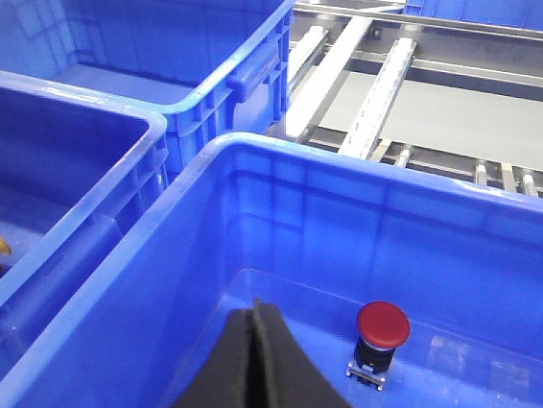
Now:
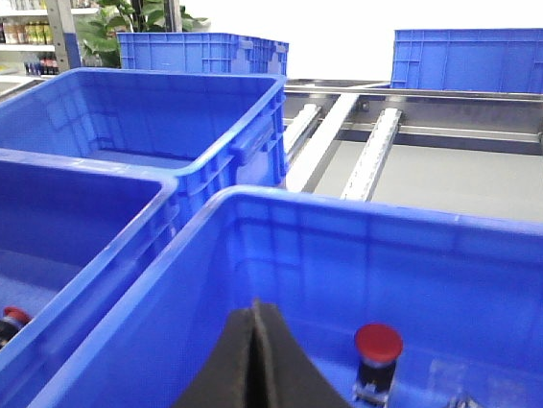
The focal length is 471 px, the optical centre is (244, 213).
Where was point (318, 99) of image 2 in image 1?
[325, 21]
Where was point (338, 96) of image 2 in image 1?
[348, 19]
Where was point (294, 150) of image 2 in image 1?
[296, 79]
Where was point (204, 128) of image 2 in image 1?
[199, 48]
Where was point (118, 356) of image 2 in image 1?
[91, 338]
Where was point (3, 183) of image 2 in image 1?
out of view
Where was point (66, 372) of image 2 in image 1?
[28, 363]
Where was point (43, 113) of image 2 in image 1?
[13, 18]
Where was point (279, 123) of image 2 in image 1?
[285, 50]
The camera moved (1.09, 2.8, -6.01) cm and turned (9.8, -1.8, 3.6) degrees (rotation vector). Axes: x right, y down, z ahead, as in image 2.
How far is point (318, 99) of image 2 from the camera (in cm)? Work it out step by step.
In image 1: (325, 21)
Lens distortion: small
Without the rotation = (325, 21) rotated by (-9.8, 1.8, -3.6) degrees = (326, 104)
Shift in x = 326 - 318 = 8 px, too small to triangulate
Depth ≈ 108.5 cm
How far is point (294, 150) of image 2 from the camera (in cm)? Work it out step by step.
In image 1: (296, 79)
Lens distortion: small
Without the rotation = (296, 79) rotated by (-9.8, 1.8, -3.6) degrees = (303, 159)
Shift in x = 303 - 294 = 9 px, too small to triangulate
Depth ≈ 93.7 cm
